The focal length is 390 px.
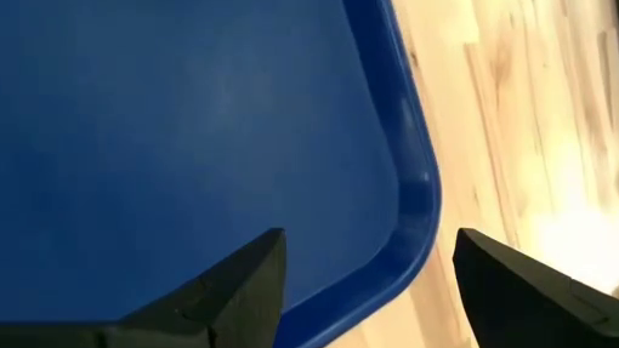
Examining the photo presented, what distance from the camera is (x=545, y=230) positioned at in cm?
34.7

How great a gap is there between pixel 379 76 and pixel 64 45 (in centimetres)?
16.6

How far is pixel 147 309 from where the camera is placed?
6.5 centimetres

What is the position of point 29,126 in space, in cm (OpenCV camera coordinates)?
(-11.7, -2.0, 17.2)

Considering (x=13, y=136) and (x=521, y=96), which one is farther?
(x=521, y=96)

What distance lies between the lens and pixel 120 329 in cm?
3.9

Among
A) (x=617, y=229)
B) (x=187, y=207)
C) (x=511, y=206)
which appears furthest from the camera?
(x=617, y=229)

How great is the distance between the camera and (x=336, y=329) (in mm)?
223

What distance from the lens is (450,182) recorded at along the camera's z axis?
289 mm

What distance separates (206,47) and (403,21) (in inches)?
5.38

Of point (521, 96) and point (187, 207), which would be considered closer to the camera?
point (187, 207)

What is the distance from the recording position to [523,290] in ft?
0.231

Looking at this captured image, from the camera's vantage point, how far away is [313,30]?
0.234 metres

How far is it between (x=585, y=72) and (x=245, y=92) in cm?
35.0

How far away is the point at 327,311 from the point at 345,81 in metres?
0.138

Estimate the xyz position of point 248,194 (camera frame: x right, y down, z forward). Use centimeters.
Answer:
(-3.3, 1.1, 21.7)

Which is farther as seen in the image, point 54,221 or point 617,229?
point 617,229

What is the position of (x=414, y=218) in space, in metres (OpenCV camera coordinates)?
(0.070, 0.030, 0.257)

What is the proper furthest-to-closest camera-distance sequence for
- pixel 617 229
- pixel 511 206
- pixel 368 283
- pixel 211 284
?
pixel 617 229 → pixel 511 206 → pixel 368 283 → pixel 211 284

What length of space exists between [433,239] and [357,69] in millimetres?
120

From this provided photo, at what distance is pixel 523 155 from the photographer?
1.082 ft

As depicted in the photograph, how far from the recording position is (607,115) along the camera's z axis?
0.395 metres

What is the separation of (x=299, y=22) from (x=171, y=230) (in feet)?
0.442
